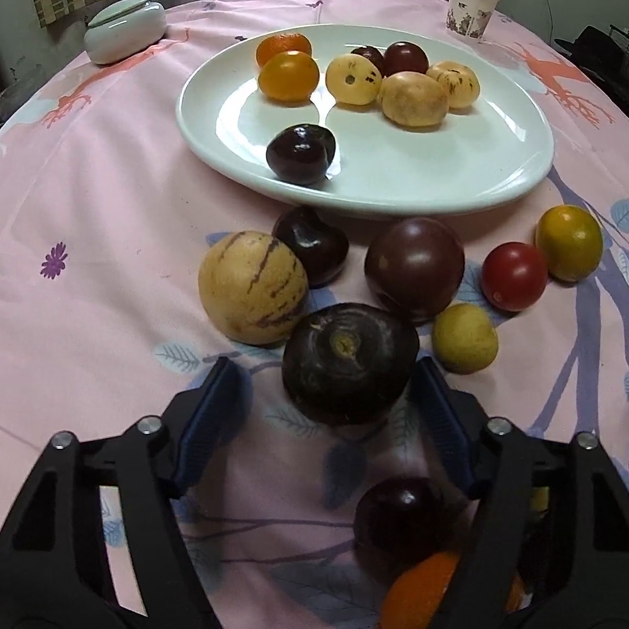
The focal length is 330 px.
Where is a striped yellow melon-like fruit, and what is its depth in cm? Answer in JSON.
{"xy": [253, 288], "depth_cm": 10.2}
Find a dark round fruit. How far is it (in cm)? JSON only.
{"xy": [349, 362], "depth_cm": 10.1}
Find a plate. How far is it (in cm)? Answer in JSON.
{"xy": [499, 174], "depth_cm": 16.8}
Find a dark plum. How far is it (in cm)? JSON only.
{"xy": [403, 518], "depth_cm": 7.6}
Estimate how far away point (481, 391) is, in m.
0.116
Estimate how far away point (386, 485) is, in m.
0.087
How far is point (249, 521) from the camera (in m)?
0.089
